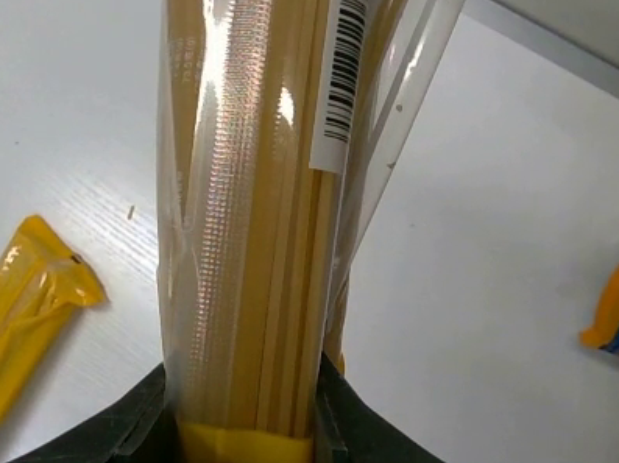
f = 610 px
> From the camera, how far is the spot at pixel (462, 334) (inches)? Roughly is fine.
Looks like 18 in.
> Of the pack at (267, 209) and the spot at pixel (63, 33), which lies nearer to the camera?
Going with the pack at (267, 209).
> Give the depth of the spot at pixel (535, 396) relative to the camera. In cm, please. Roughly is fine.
Estimated at 45 cm.
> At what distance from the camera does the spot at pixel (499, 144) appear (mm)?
Close to 486 mm.
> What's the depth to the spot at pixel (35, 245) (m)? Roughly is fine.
0.47 m.
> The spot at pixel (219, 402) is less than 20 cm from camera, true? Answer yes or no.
yes
